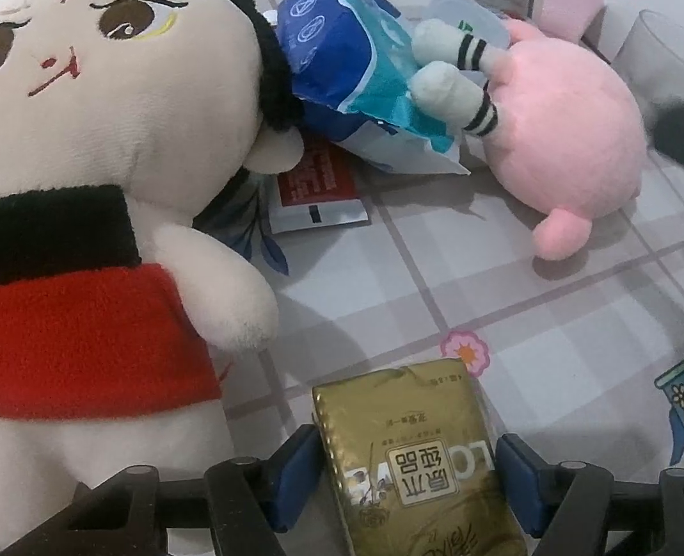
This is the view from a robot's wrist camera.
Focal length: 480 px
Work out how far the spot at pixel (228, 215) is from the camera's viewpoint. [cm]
19.9 centimetres.
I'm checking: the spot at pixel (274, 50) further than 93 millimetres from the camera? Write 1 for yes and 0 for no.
1
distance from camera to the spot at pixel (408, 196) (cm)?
22.3 centimetres.
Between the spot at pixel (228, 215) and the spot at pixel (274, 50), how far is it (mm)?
73 millimetres.
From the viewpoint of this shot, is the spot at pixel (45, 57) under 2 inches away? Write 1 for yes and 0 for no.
0
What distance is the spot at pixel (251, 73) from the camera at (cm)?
14.1 centimetres.
